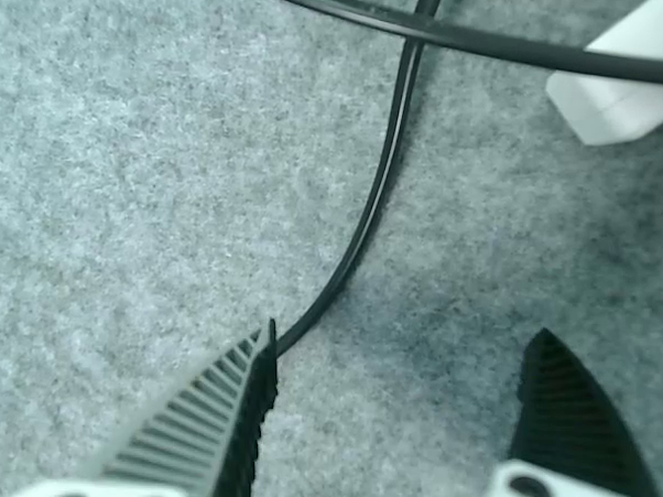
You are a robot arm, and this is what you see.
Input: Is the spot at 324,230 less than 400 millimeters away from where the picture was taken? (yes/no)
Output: Yes
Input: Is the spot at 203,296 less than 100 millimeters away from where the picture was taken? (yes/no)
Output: No
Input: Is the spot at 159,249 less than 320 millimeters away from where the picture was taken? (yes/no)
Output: Yes
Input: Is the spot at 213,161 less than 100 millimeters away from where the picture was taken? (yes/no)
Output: No
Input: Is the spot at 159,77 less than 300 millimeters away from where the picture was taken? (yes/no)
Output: Yes
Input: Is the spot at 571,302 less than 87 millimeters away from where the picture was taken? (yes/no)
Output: No
